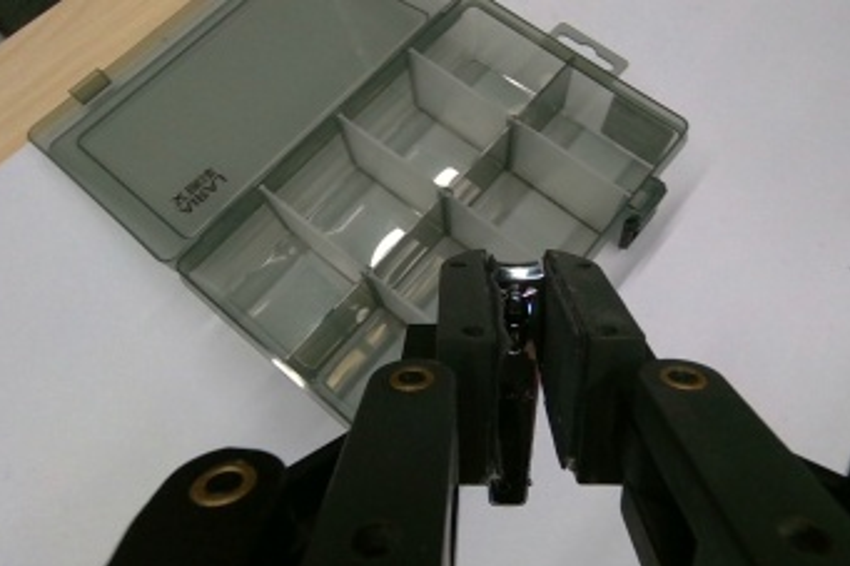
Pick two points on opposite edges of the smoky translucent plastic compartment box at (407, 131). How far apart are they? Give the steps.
Real size ≈ 20.1 cm
Edges: (185, 280), (550, 36)
Size in the image = √((550 − 185)² + (280 − 36)²) = 439 px
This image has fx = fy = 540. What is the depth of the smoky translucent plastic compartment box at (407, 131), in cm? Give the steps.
Distance from the camera = focal length × real size / size in the image = 540 × 20.1 / 439 = 24.7 cm
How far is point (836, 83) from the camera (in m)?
0.304
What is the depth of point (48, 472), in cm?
22.9
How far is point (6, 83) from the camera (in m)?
0.312
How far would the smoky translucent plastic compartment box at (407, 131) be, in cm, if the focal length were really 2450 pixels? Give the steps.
Distance from the camera = focal length × real size / size in the image = 2450 × 20.1 / 439 = 112.2 cm
